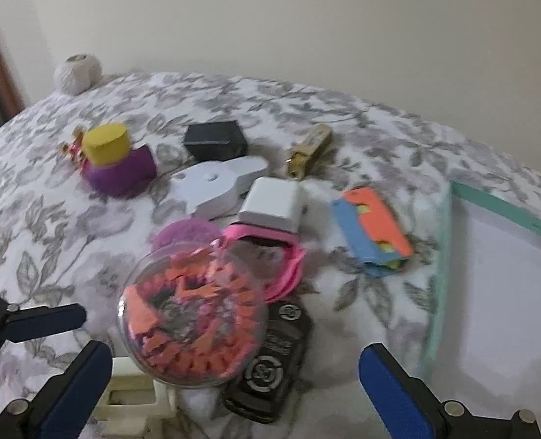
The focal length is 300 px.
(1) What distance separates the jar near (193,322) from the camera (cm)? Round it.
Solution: It's about 12 cm away.
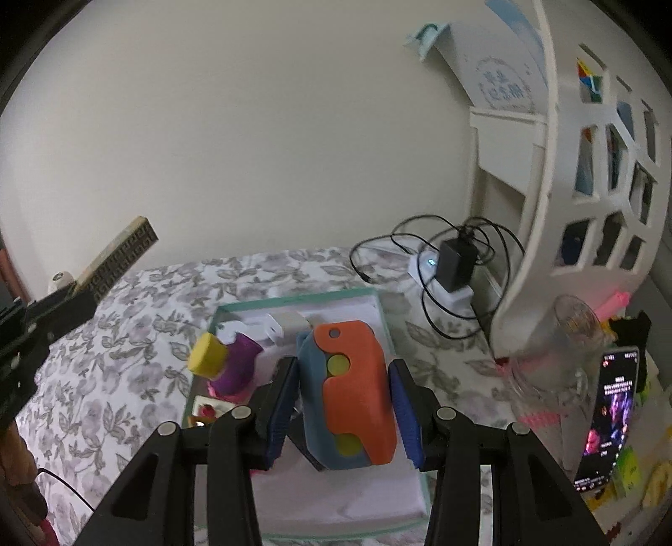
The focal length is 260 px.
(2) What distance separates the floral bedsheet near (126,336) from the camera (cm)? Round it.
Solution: It's about 34 cm away.
